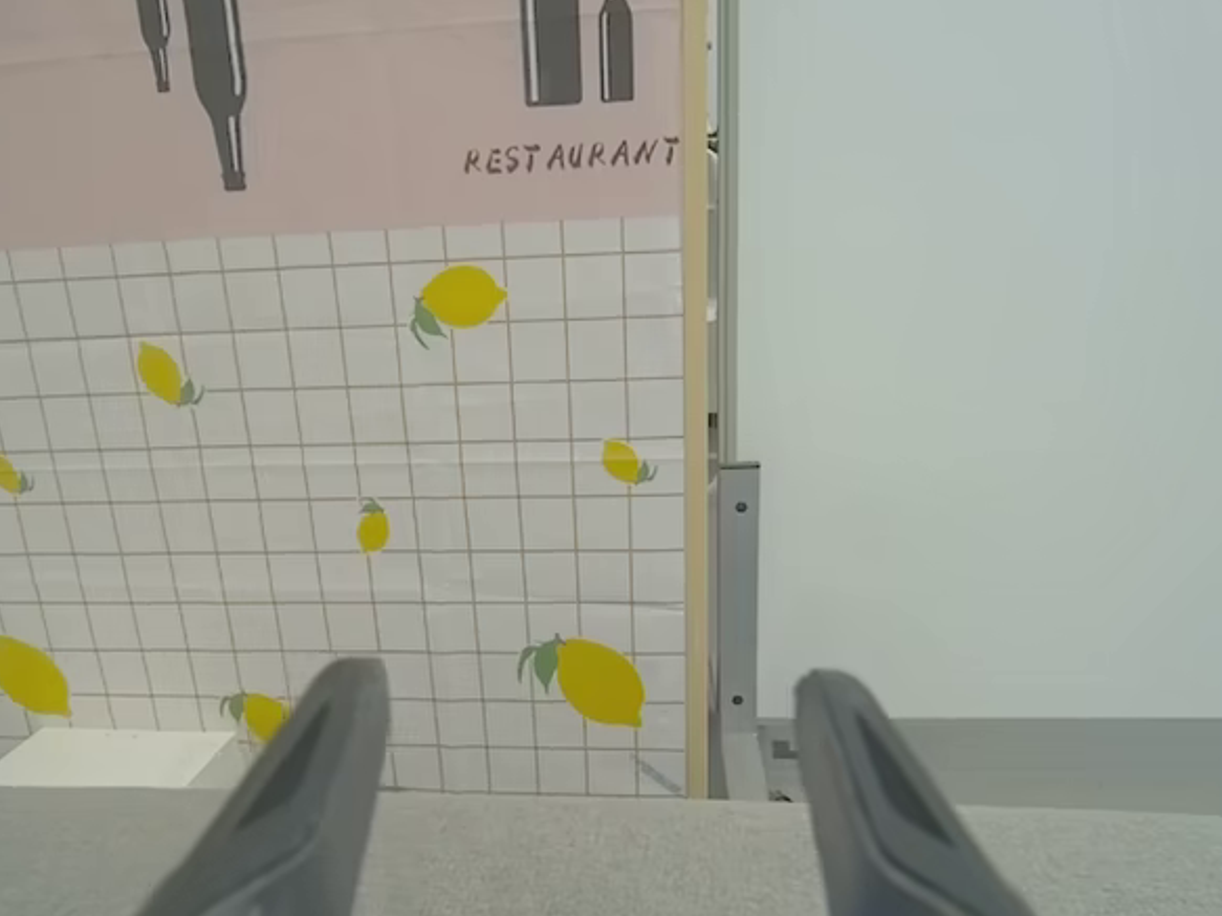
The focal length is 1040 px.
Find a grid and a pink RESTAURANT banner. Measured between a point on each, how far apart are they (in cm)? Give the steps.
Grid: at (177, 566), depth ≈ 100.8 cm
Pink RESTAURANT banner: at (9, 49), depth ≈ 86.8 cm
Difference across the image ≈ 44.5 cm
Depth difference = 100.8 - 86.8 = 14.0 cm
Straight-line distance = sqrt(difference across the image^2 + depth difference^2) = sqrt(44.5^2 + 14.0^2) = 46.7 cm
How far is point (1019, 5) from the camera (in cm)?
89.7
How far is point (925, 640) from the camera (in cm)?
109.9
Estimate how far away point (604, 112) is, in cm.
82.7
